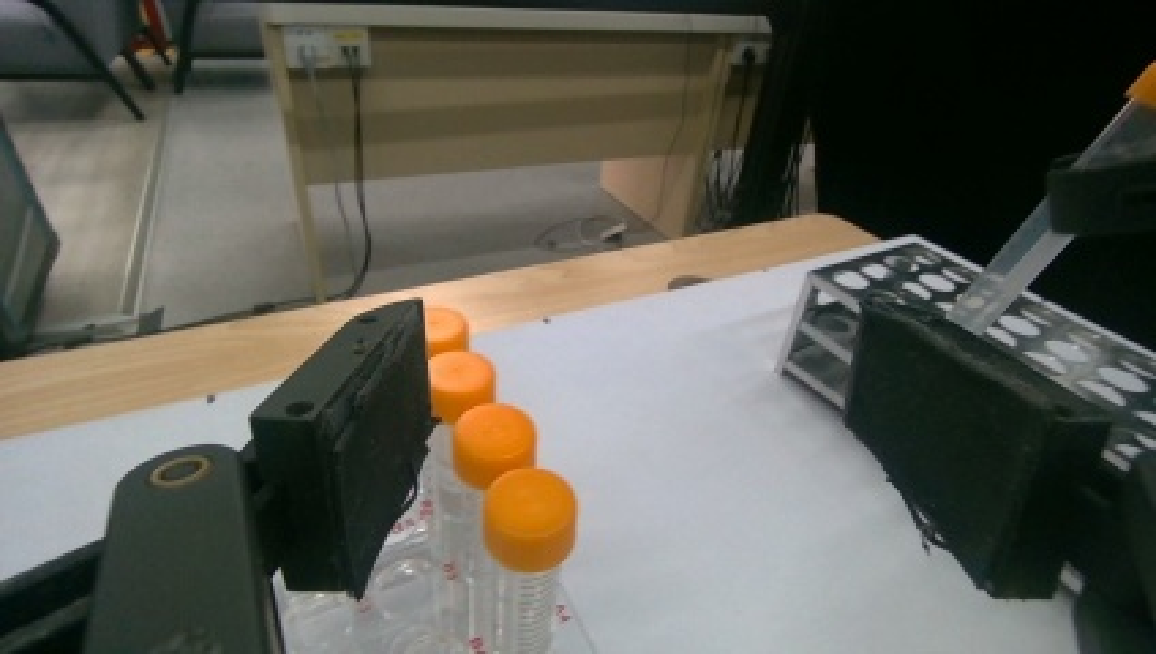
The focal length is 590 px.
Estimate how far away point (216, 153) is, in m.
2.454
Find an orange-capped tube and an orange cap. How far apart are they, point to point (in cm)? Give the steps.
Orange-capped tube: pixel (448, 325), depth ≈ 18.2 cm
Orange cap: pixel (533, 502), depth ≈ 13.0 cm
Offset across the image ≈ 4.9 cm
Depth offset = 18.2 − 13.0 = 5.2 cm
Straight-line distance = √(offset across the image² + depth offset²) = √(4.9² + 5.2²) = 7.1 cm
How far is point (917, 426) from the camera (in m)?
0.082
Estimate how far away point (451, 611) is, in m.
0.164
